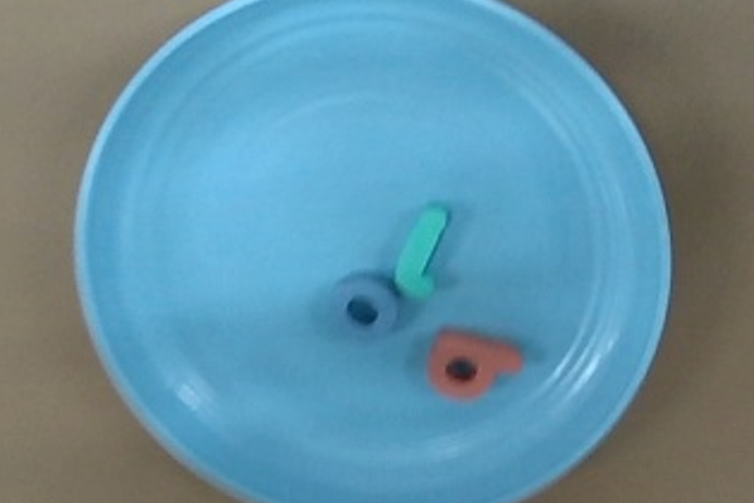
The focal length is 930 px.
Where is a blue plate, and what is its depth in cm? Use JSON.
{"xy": [269, 164], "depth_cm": 31.4}
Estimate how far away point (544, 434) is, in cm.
33.4
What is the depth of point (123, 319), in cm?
32.5
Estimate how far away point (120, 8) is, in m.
0.302
